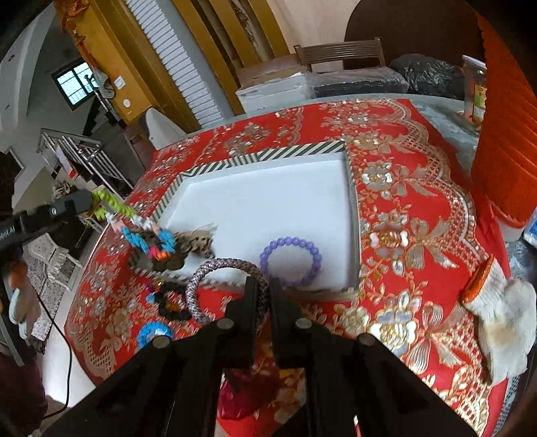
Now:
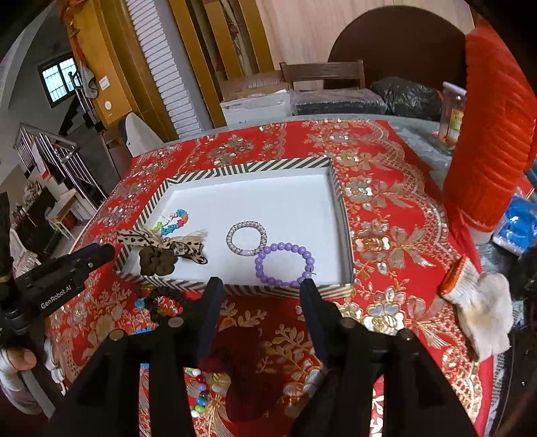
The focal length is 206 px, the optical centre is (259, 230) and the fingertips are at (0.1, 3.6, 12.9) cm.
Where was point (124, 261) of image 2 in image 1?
[138, 257]
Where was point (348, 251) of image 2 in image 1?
[356, 248]
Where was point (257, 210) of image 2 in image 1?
[269, 201]
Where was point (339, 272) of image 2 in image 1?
[347, 271]
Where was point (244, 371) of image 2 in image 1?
[240, 371]
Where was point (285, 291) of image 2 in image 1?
[288, 290]
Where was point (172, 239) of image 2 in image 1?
[182, 234]
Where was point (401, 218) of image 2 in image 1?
[423, 208]
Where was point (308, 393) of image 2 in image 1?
[300, 401]
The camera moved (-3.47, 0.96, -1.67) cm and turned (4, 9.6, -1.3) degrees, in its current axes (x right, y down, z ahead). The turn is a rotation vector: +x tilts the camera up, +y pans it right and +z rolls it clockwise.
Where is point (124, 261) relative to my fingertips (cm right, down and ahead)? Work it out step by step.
In image 1: (138, 257)
Lens distortion: too large to triangulate
Estimated depth ≈ 28.0 cm
Right of the camera ≈ -22.0 cm
Down from the camera ≈ 5.1 cm
Offset = (right, down, depth) - fingertips = (-22.0, 5.1, 28.0) - (0.1, 3.6, 12.9) = (-22.1, 1.5, 15.1) cm
Would the fingertips close on that exact spot? no
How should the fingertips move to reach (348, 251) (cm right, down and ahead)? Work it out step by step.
In image 1: (356, 248)
Lens distortion: small
With the camera's turn undone = (356, 248) rotated by (-4, -9.6, 1.3) degrees = (317, 263)
Parallax in x = 317 - 348 = -31 px
Pixels from centre = 317 - 259 = 58 px
Depth = (focal length × move right - pixels from centre × move ahead) / parallax = (206 × (-3.47) - 58 × (-1.67)) / (-31) = (-714.82 - (-96.86)) / (-31) = -617.96 / (-31) = 19.9 cm
Right of the camera ≈ 9.3 cm
Down from the camera ≈ 2.2 cm
Offset = (right, down, depth) - fingertips = (9.3, 2.2, 19.9) - (0.1, 3.6, 12.9) = (9.2, -1.4, 7.0) cm
Would the fingertips close on that exact spot? no
